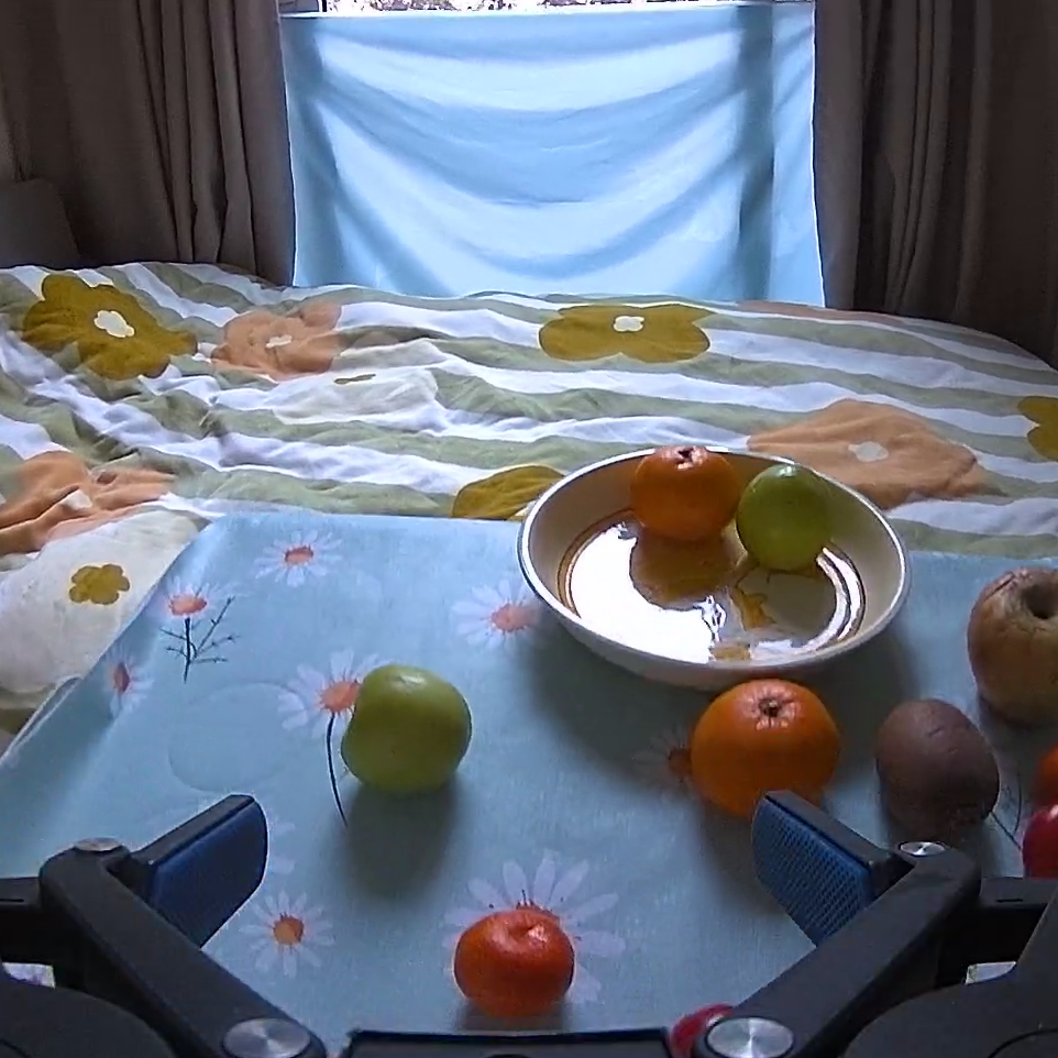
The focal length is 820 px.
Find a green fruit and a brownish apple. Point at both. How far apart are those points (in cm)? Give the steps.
Green fruit: at (408, 731), depth ~ 31.1 cm
Brownish apple: at (1037, 627), depth ~ 30.3 cm
Offset across the image ~ 27.1 cm
Depth offset = 31.1 - 30.3 = 0.8 cm
Straight-line distance = sqrt(offset across the image**2 + depth offset**2) = sqrt(27.1**2 + 0.8**2) = 27.1 cm
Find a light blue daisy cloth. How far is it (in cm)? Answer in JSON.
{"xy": [566, 811], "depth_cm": 32.1}
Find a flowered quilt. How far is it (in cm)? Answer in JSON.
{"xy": [66, 423], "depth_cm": 105.6}
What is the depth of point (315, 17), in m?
1.33
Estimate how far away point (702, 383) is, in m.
1.06
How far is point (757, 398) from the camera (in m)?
1.03
